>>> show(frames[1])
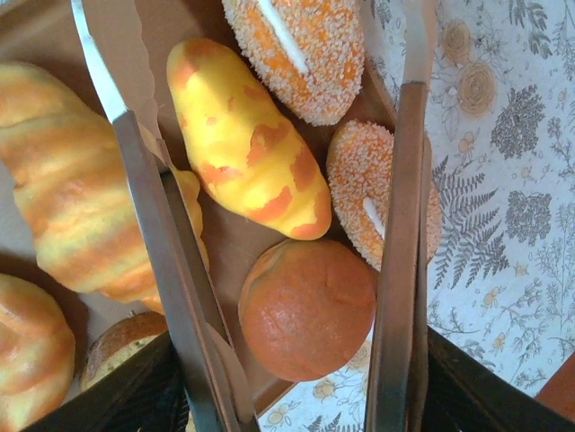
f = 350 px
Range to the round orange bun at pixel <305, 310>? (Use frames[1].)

roughly 0.198 m

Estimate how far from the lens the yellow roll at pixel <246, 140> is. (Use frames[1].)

roughly 0.173 m

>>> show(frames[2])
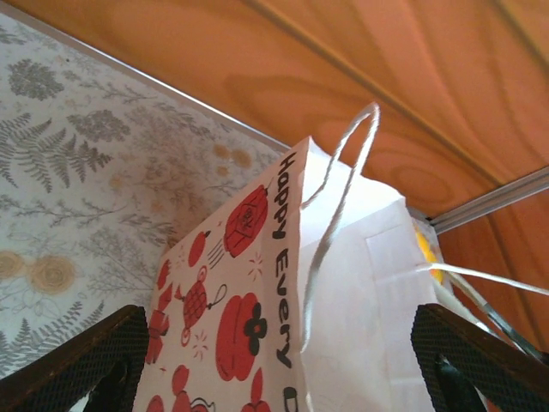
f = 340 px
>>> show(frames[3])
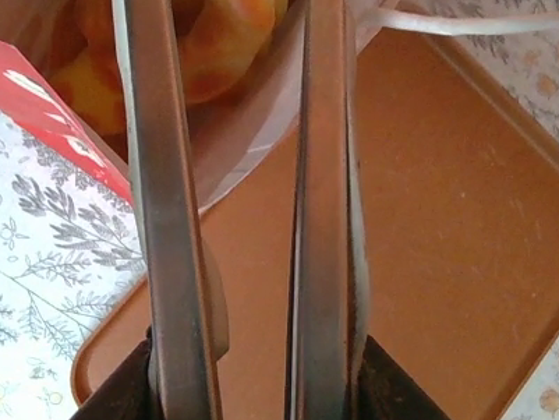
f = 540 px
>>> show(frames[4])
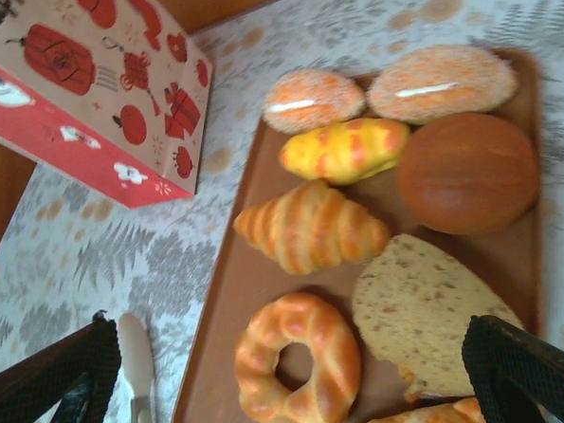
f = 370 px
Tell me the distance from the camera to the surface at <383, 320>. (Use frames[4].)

roughly 0.252 m

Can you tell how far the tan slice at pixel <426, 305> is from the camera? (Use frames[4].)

roughly 0.241 m

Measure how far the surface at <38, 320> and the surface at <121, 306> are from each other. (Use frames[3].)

roughly 0.056 m

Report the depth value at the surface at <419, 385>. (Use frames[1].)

roughly 0.077 m

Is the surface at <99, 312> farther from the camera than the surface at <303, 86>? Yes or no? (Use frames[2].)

no

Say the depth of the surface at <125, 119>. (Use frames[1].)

roughly 0.093 m

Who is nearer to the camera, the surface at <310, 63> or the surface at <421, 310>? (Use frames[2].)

the surface at <421, 310>

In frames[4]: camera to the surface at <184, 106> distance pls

roughly 0.453 m

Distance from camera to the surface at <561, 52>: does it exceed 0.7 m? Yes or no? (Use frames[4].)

no

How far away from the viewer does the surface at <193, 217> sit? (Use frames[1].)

roughly 0.178 m

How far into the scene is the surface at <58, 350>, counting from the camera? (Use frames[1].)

roughly 0.181 m

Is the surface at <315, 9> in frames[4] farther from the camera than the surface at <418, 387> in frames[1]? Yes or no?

yes

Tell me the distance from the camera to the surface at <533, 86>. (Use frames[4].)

roughly 0.286 m

